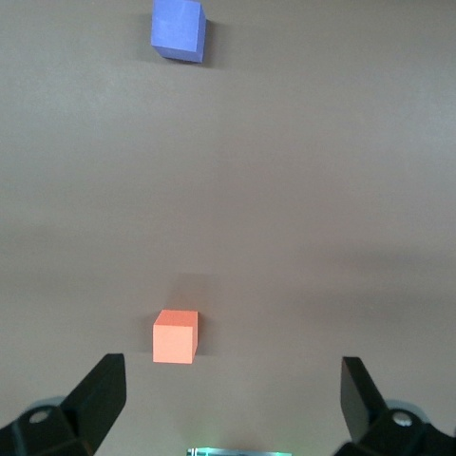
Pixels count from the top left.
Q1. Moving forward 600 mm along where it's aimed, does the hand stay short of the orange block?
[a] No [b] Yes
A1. [a] No

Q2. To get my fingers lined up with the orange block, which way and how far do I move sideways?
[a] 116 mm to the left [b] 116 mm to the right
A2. [a] 116 mm to the left

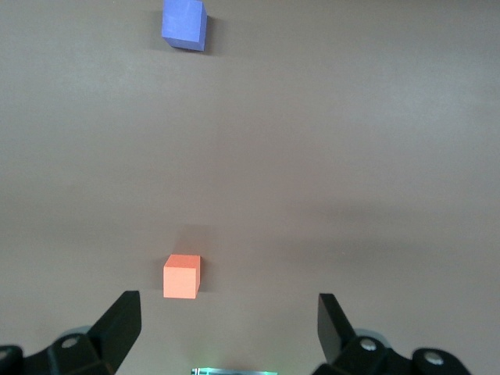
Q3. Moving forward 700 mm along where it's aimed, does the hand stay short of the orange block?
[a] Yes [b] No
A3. [b] No

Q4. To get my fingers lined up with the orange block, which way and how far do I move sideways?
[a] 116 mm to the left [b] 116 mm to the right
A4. [a] 116 mm to the left

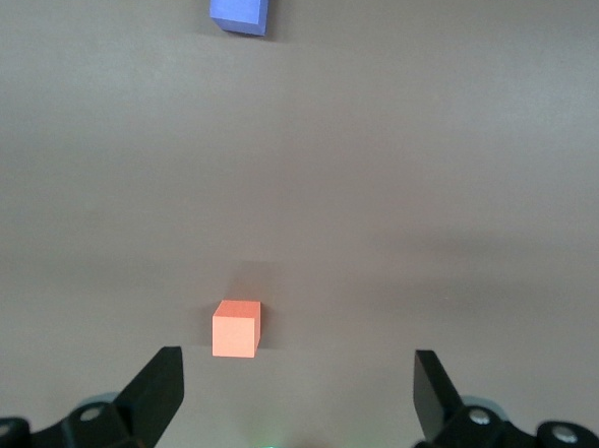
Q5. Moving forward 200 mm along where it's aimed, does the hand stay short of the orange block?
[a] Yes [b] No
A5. [a] Yes

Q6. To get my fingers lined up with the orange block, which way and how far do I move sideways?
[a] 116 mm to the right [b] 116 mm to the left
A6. [b] 116 mm to the left

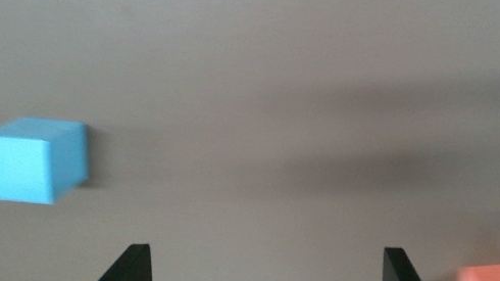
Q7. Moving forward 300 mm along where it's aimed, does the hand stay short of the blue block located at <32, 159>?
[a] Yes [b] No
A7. [b] No

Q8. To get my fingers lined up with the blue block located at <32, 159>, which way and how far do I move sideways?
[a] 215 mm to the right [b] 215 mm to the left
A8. [b] 215 mm to the left

